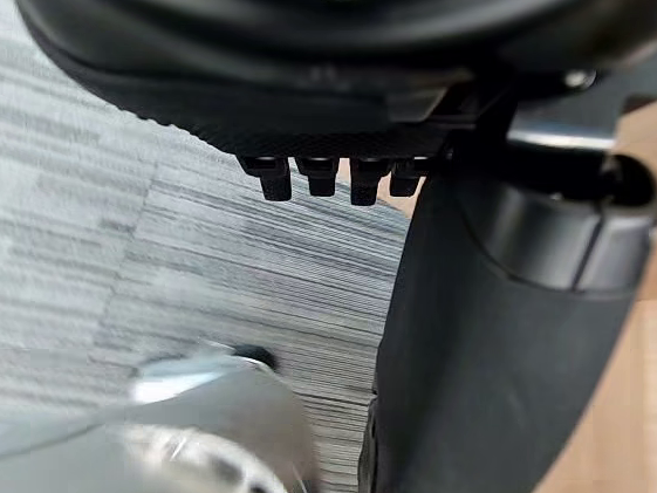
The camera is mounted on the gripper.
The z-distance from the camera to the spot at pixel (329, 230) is 630 millimetres.
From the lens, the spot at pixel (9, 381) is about 476 millimetres away.
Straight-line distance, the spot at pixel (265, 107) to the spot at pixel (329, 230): 575 millimetres.
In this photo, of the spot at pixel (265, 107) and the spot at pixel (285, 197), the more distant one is the spot at pixel (285, 197).
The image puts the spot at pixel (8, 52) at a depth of 560 millimetres.
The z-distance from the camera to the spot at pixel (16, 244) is 510 millimetres.
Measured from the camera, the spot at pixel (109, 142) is 569 millimetres away.
